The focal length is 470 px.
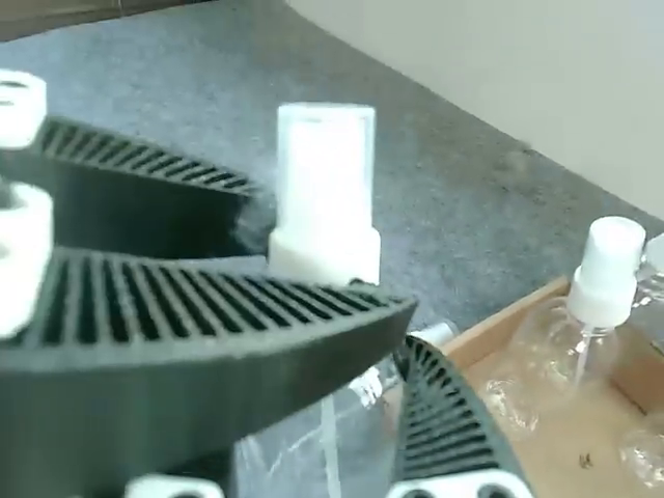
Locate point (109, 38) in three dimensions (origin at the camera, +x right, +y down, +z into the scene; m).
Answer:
(-0.265, -0.238, 0.530)

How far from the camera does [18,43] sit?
0.51 meters

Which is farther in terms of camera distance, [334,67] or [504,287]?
[334,67]

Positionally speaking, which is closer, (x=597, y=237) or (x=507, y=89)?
(x=597, y=237)

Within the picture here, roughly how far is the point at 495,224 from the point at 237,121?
0.26 m

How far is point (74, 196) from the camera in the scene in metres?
0.08

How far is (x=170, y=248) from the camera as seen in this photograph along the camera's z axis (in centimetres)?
9.9

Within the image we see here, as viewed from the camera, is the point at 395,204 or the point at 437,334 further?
the point at 395,204

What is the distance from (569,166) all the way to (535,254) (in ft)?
0.44

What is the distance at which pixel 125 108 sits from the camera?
0.44m

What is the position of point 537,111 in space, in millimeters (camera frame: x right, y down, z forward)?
(185, -132, 449)

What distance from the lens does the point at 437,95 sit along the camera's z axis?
520mm

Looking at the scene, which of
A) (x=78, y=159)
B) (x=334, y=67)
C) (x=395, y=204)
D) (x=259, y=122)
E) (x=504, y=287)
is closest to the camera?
(x=78, y=159)

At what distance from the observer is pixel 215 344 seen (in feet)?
0.19

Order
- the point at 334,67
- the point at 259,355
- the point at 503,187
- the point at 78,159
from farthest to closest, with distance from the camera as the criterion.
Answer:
the point at 334,67 > the point at 503,187 > the point at 78,159 > the point at 259,355

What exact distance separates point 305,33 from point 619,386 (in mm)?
516

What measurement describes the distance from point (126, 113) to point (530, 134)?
0.39 meters

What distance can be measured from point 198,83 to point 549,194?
0.36 meters

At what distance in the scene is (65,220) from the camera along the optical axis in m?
0.09

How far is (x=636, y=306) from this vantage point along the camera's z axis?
229 mm

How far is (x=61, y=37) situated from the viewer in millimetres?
523

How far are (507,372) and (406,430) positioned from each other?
224 millimetres

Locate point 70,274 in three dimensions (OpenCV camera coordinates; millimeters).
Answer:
(-36, 3, 61)
